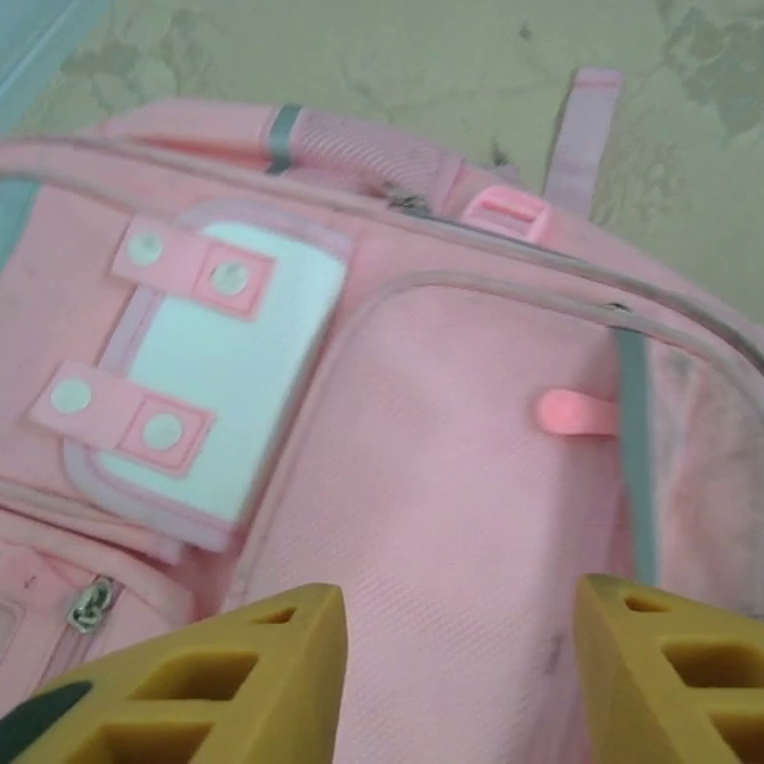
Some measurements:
For the pink plastic buckle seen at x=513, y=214 to come late in a sideways sweep across the picture, which side should the sweep start on, left or right? Answer: Left
Moving the pink plastic buckle only sideways to close the gap with the silver zip slider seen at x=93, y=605, does it go right or left? Answer: Left
If a horizontal line sweeps down the photo from its top edge, which would it touch first, the silver zip slider or the pink plastic buckle? Answer: The pink plastic buckle
